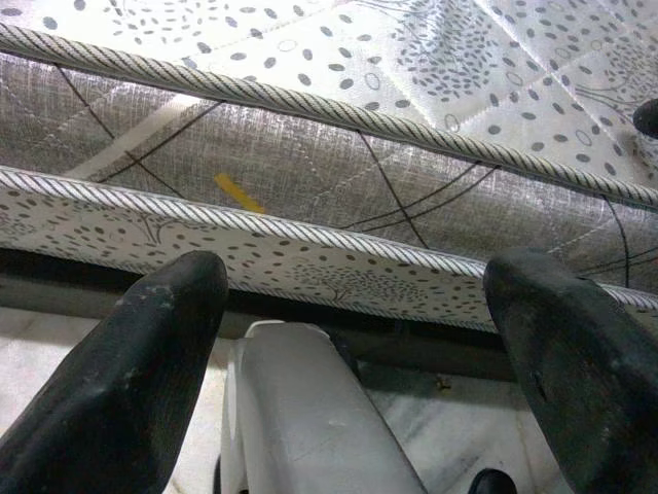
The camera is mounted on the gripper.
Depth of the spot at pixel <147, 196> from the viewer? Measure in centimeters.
Roughly 22.1 cm
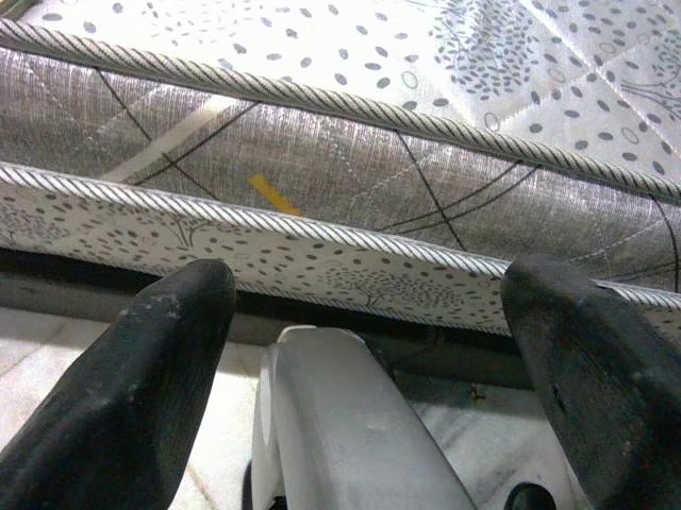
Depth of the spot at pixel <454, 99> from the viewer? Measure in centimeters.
Roughly 20.5 cm
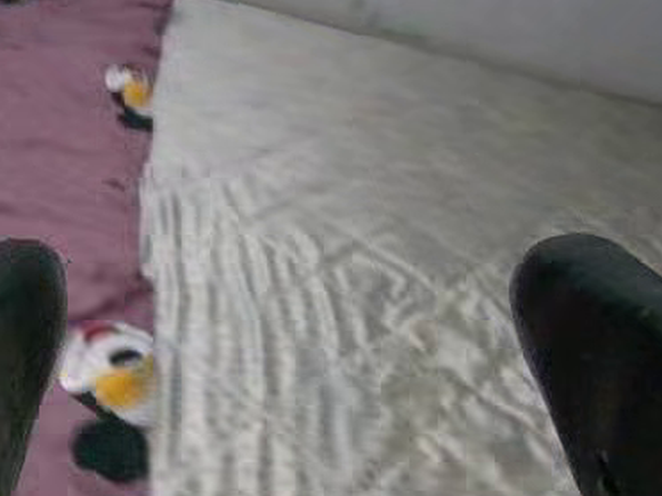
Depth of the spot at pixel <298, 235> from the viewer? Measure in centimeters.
Roughly 76.6 cm
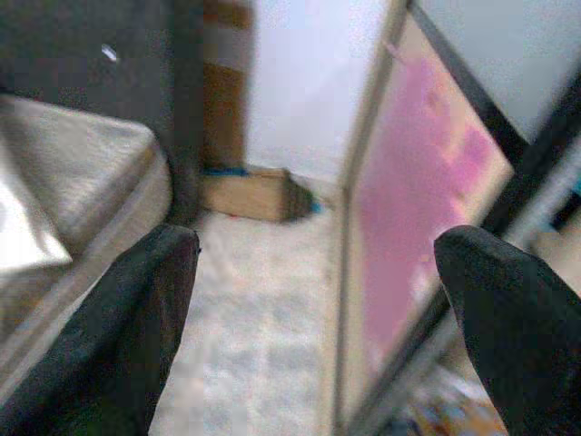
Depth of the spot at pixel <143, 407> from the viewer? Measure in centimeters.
Roughly 6.8 cm
